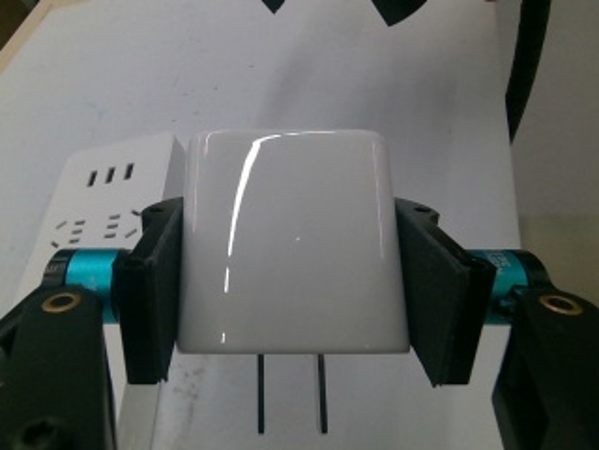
[INFO] farther item, the white power strip near <118, 179> vs the white charger block near <291, 282>: The white power strip.
[INFO] width of the white charger block near <291, 282> in scene: 41 mm.
